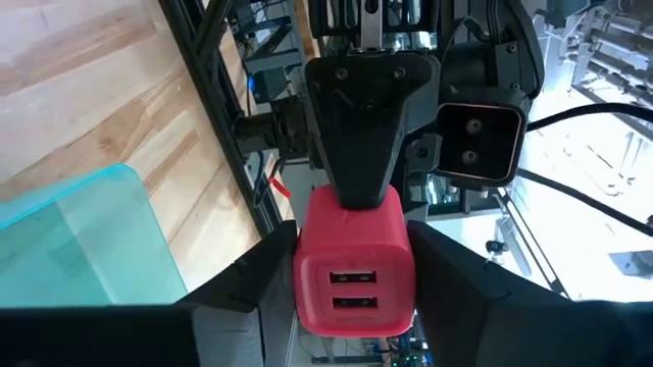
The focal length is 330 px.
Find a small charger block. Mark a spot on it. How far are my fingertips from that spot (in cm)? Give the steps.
Where the fingertips would meet: pixel (357, 238), depth ~ 10.9 cm
Small charger block: pixel (352, 261), depth ~ 8.6 cm
Forward = object depth - fingertip depth = 8.6 - 10.9 = -2.3 cm
Right of the fingertips ~ -0.3 cm
Down from the fingertips ~ 0.2 cm
Total distance = sqrt(forward**2 + right**2 + down**2) = sqrt((-2.3)**2 + (-0.3)**2 + 0.2**2) = 2.3 cm
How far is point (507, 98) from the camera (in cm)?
18.3
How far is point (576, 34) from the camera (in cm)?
312.5
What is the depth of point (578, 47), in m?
3.14
